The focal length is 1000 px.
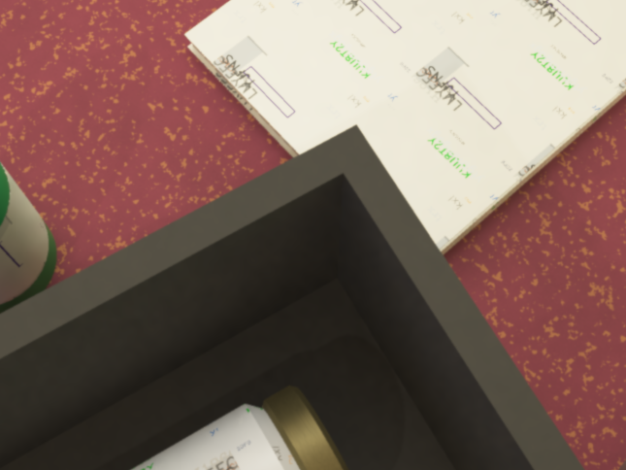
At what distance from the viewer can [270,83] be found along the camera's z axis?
0.458m

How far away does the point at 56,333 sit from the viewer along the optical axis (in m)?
0.313

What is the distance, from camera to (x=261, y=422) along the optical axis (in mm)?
363

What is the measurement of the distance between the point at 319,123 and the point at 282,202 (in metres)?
0.135

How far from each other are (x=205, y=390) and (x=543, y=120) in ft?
0.627

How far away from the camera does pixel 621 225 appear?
44.7cm

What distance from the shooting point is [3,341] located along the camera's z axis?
308mm

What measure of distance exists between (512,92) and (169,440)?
21.5 cm

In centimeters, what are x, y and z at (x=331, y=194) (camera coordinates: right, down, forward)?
(0.6, -1.4, 33.8)

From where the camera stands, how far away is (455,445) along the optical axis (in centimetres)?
38.2

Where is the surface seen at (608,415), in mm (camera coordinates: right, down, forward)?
(123, 75, 419)

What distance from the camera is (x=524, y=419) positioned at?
0.981ft

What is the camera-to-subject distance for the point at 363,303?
40.9 centimetres

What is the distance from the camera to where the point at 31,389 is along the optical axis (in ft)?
1.138

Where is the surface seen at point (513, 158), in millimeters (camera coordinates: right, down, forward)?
(89, -34, 444)

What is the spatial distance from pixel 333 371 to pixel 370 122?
4.43 inches
